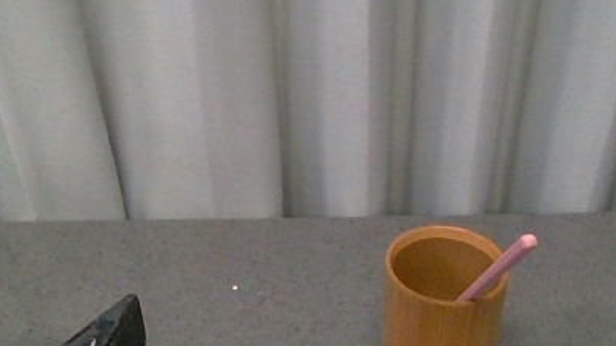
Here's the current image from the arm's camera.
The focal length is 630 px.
what in-plane offset gets the end effector aligned with the cup seen at <440, 340> in the wrist cam view
[a] right: 2.3 inches, down: 8.8 inches [b] left: 2.3 inches, up: 8.8 inches [c] right: 2.3 inches, up: 8.8 inches [d] left: 2.3 inches, down: 8.8 inches
Answer: [a] right: 2.3 inches, down: 8.8 inches
After a 21 inches push forward along its pointing axis, is the end effector still shy of the cup seen at <440, 340>?
[a] Yes [b] No
Answer: [b] No
